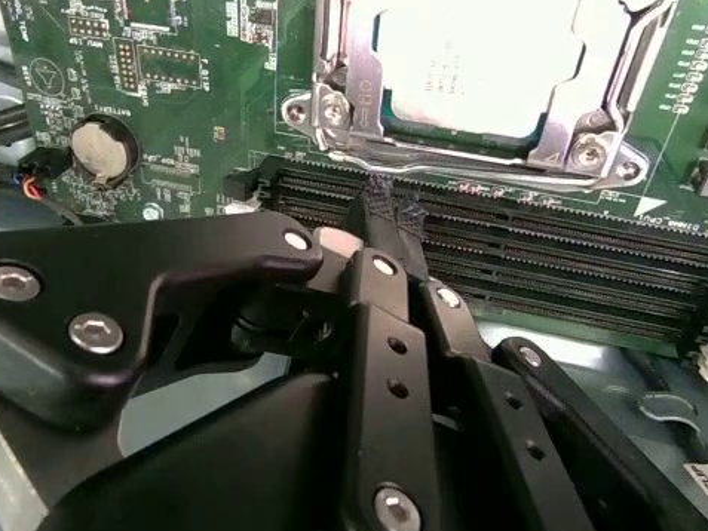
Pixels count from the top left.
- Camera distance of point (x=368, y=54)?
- Point (x=368, y=54) sits about 15.3 centimeters away.
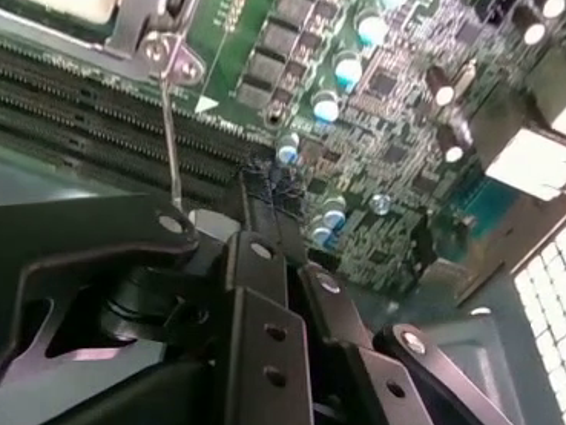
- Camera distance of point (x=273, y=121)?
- Point (x=273, y=121) sits about 20.9 centimeters away.
